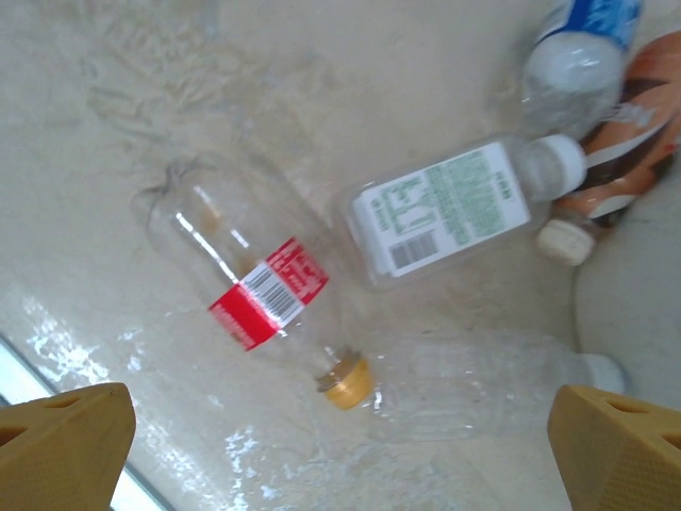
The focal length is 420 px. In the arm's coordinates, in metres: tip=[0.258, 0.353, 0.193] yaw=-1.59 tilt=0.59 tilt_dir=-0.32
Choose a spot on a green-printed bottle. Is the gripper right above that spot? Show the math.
Green-printed bottle: at (442, 212)
Spot straight below the gripper: (296, 340)
Error right in the picture ~ 0.085 m
Error up in the picture ~ 0.070 m
Picture right, in the arm's axes = (cos(yaw), sin(yaw)) = (cos(-1.59), sin(-1.59)) = (-0.019, -1.000)
Picture up, in the arm's axes = (-sin(yaw), cos(yaw)) = (1.000, -0.019)
Move = error right * picture right + error up * picture up = 0.085 * (-0.019, -1.000) + 0.070 * (1.000, -0.019) = (0.068, -0.086) m
Target = tip + move = (0.258, 0.353) + (0.068, -0.086) = (0.326, 0.267) m
Distance to move = sqrt(0.068**2 + (-0.086)**2) = 0.110 m
Lined up (within 0.02 m)? 0.110 >= 0.02, so no
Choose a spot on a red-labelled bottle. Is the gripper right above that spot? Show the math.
Red-labelled bottle: at (249, 286)
Spot straight below the gripper: (296, 340)
Error right in the picture ~ -0.024 m
Error up in the picture ~ 0.027 m
Picture right, in the arm's axes = (cos(yaw), sin(yaw)) = (cos(-1.59), sin(-1.59)) = (-0.019, -1.000)
Picture up, in the arm's axes = (-sin(yaw), cos(yaw)) = (1.000, -0.019)
Move = error right * picture right + error up * picture up = -0.024 * (-0.019, -1.000) + 0.027 * (1.000, -0.019) = (0.027, 0.023) m
Target = tip + move = (0.258, 0.353) + (0.027, 0.023) = (0.285, 0.376) m
Distance to move = sqrt(0.027**2 + 0.023**2) = 0.035 m
Lined up (within 0.02 m)? 0.035 >= 0.02, so no
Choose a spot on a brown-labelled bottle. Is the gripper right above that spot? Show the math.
Brown-labelled bottle: at (644, 128)
Spot straight below the gripper: (296, 340)
Error right in the picture ~ 0.213 m
Error up in the picture ~ 0.124 m
Picture right, in the arm's axes = (cos(yaw), sin(yaw)) = (cos(-1.59), sin(-1.59)) = (-0.019, -1.000)
Picture up, in the arm's axes = (-sin(yaw), cos(yaw)) = (1.000, -0.019)
Move = error right * picture right + error up * picture up = 0.213 * (-0.019, -1.000) + 0.124 * (1.000, -0.019) = (0.120, -0.215) m
Target = tip + move = (0.258, 0.353) + (0.120, -0.215) = (0.378, 0.138) m
Distance to move = sqrt(0.120**2 + (-0.215)**2) = 0.246 m
Lined up (within 0.02 m)? 0.246 >= 0.02, so no
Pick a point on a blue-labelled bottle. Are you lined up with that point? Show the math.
Blue-labelled bottle: at (581, 53)
Spot straight below the gripper: (296, 340)
Error right in the picture ~ 0.169 m
Error up in the picture ~ 0.165 m
Picture right, in the arm's axes = (cos(yaw), sin(yaw)) = (cos(-1.59), sin(-1.59)) = (-0.019, -1.000)
Picture up, in the arm's axes = (-sin(yaw), cos(yaw)) = (1.000, -0.019)
Move = error right * picture right + error up * picture up = 0.169 * (-0.019, -1.000) + 0.165 * (1.000, -0.019) = (0.162, -0.172) m
Target = tip + move = (0.258, 0.353) + (0.162, -0.172) = (0.420, 0.181) m
Distance to move = sqrt(0.162**2 + (-0.172)**2) = 0.236 m
Lined up (within 0.02 m)? 0.236 >= 0.02, so no
